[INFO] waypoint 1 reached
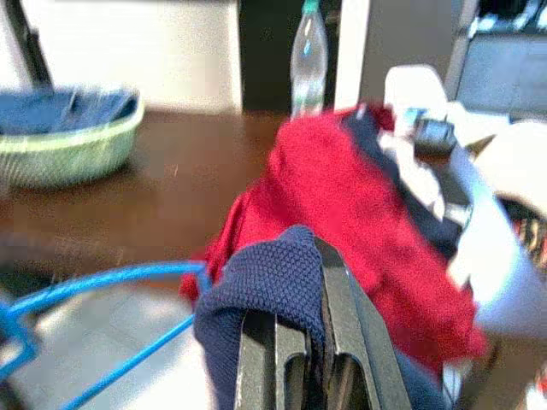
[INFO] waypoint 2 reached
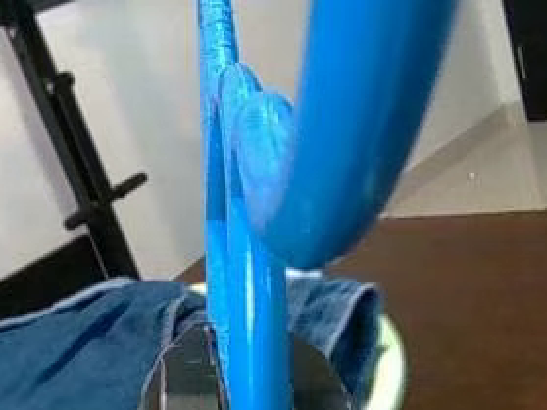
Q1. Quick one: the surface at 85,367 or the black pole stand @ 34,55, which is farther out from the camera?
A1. the black pole stand @ 34,55

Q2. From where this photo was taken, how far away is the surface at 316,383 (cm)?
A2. around 8.6 cm

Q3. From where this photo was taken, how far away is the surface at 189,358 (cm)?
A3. around 8.8 cm

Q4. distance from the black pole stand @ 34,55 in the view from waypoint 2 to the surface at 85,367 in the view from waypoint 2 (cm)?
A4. around 115.5 cm

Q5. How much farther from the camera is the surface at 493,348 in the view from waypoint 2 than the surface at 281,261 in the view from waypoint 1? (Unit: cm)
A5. 46.2 cm

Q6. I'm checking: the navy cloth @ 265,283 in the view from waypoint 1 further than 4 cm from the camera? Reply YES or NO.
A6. YES

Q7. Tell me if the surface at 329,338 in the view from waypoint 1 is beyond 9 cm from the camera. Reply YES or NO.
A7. NO

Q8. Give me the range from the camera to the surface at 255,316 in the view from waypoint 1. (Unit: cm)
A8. around 7.1 cm

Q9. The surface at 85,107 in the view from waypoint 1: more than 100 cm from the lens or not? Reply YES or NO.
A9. NO

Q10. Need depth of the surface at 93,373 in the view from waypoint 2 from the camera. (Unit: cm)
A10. around 44.3 cm

